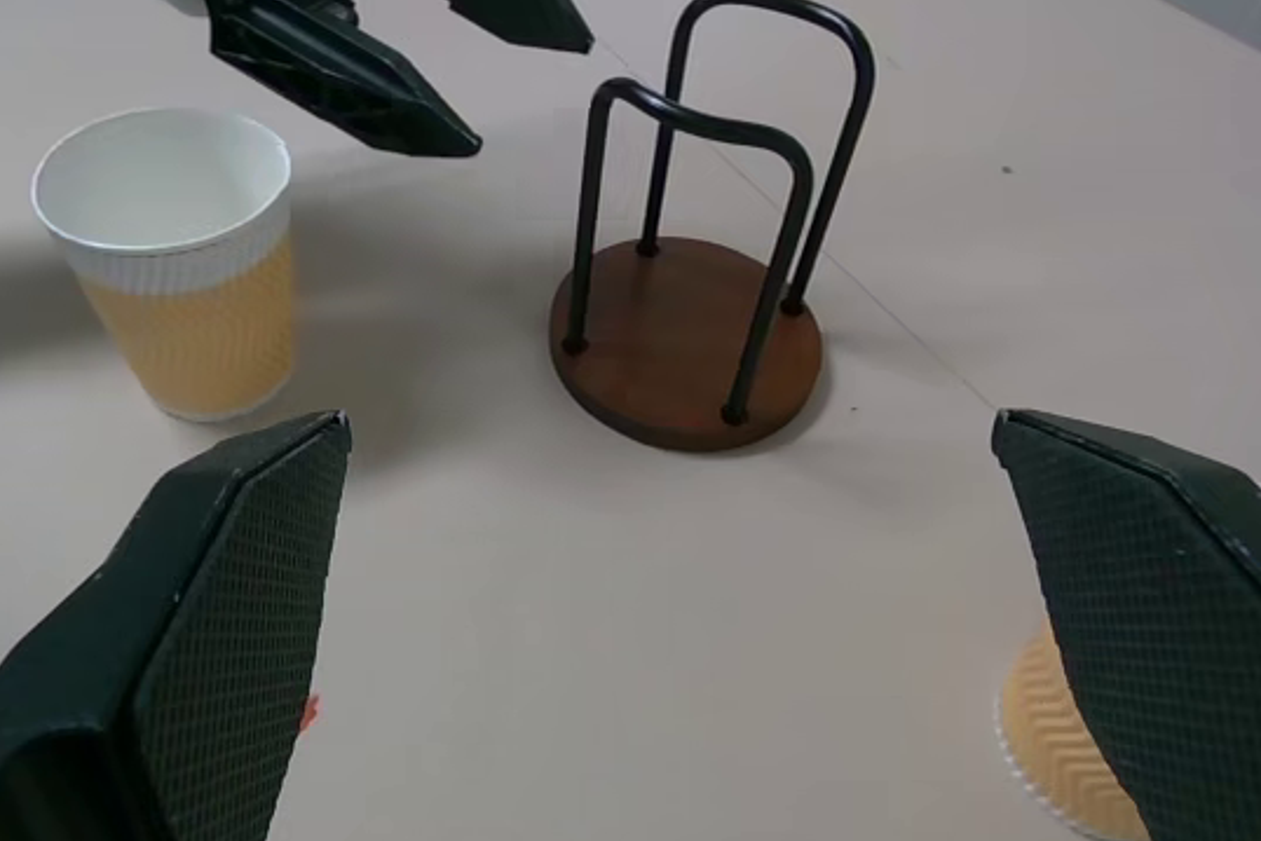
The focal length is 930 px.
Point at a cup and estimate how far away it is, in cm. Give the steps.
Position in the image: (160, 202)
Opposite edges: (162, 111), (162, 408)
Size in pixels = 408 - 111 = 297 px
Real size ~ 9.7 cm
Depth = focal length * real size / size in pixels = 930 * 9.7 / 297 = 30.4 cm
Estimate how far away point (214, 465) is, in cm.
8.0
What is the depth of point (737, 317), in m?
0.360
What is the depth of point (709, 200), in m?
0.417
